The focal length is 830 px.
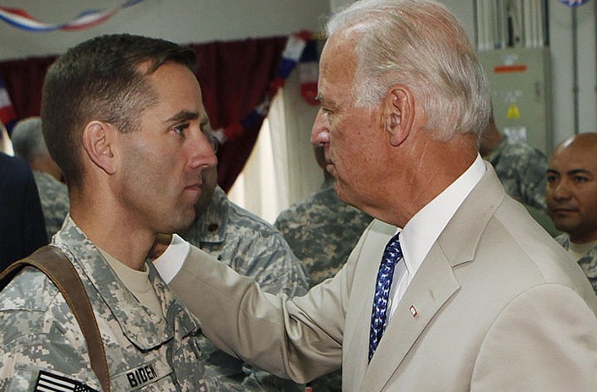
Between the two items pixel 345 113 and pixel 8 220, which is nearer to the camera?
pixel 345 113

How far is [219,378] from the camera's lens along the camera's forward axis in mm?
2345

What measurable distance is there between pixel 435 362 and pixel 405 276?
0.89ft

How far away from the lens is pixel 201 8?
7.64 m

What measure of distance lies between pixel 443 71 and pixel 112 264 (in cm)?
75

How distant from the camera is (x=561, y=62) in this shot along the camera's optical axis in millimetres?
6112

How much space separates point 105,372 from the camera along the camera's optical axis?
1.42 m

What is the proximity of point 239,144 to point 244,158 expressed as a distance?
139mm

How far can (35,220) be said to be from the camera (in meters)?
2.94

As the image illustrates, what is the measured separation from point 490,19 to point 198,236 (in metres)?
4.23

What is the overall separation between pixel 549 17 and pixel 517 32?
27 centimetres

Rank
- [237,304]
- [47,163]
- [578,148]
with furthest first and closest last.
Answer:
[47,163] > [578,148] > [237,304]

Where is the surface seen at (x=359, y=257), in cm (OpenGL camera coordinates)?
(15, -15, -203)

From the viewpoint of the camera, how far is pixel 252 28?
756 cm

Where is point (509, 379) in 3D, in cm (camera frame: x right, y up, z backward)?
(35, -31, -138)

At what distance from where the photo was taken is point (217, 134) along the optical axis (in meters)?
7.41

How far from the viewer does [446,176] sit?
165 cm

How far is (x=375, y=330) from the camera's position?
5.66 feet

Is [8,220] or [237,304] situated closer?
[237,304]

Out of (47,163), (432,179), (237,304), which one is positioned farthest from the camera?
(47,163)

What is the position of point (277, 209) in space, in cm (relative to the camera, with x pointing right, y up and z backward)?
(-19, -12, -763)

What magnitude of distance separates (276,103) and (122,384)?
6.16 meters
